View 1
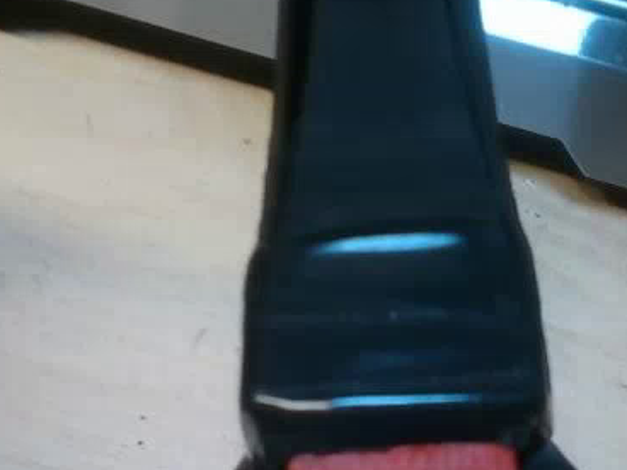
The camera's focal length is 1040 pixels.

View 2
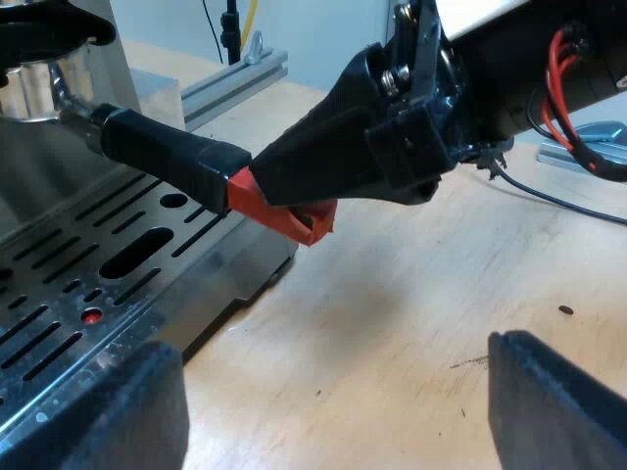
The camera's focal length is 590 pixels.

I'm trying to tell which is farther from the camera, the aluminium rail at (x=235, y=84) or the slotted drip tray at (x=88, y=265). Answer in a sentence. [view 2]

That's the aluminium rail.

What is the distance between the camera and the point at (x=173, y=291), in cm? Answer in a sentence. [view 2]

The depth is 34.5 cm.

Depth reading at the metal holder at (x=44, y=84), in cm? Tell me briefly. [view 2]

28.0 cm or so.

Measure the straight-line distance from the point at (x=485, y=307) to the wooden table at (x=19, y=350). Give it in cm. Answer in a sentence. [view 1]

I get 19.3 cm.

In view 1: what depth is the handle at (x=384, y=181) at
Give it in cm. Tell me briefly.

Somewhere near 9.3 cm.

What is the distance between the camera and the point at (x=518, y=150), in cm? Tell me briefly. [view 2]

Close to 61.4 cm.

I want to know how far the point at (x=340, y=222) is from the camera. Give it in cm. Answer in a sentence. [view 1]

It's 9.2 cm away.

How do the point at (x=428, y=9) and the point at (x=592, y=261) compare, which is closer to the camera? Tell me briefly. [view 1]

Should be the point at (x=428, y=9).

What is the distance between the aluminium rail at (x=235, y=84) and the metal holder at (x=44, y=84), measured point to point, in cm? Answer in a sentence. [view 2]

That's roughly 39.7 cm.

